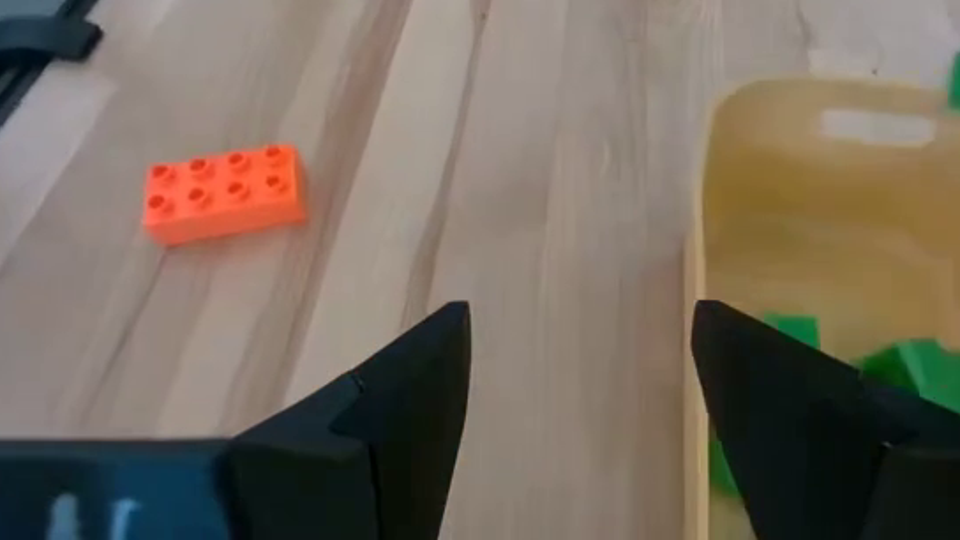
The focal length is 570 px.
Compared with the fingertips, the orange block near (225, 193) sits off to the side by 14cm to the left.
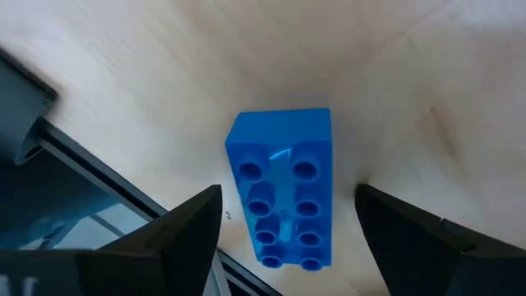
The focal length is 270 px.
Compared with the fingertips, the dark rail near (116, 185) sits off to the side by 7cm to the left.
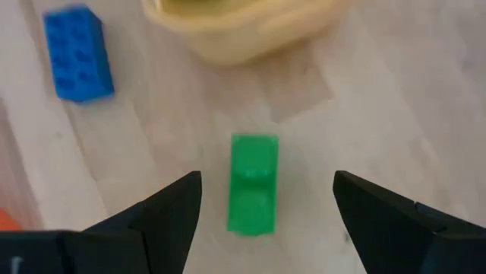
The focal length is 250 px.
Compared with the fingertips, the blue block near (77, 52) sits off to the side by 12cm to the left.
